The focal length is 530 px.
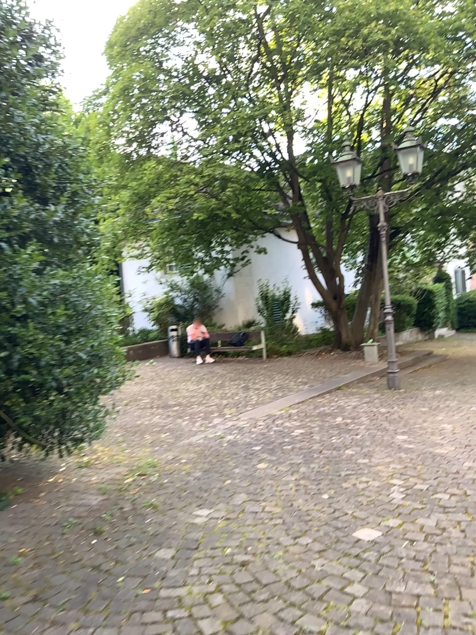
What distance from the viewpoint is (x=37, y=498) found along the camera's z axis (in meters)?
3.78

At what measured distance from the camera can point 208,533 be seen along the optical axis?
3086 mm

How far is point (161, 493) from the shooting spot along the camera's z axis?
3818 millimetres

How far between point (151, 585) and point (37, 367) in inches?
62.9

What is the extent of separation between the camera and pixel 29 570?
2738 millimetres

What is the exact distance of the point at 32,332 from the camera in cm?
319

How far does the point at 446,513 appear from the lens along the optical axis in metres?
3.17

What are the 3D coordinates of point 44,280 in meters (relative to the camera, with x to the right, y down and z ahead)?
(-1.17, -0.18, 3.22)

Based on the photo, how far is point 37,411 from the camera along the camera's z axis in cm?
339

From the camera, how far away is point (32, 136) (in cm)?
326

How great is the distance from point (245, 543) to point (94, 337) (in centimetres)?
167

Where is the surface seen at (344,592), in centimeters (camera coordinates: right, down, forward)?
(48, 125, 236)

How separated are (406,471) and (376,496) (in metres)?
0.60

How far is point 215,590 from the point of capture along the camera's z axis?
2.44m

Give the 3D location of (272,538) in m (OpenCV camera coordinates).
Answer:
(0.20, 1.27, 2.97)

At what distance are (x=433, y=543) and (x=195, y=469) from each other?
7.02 feet
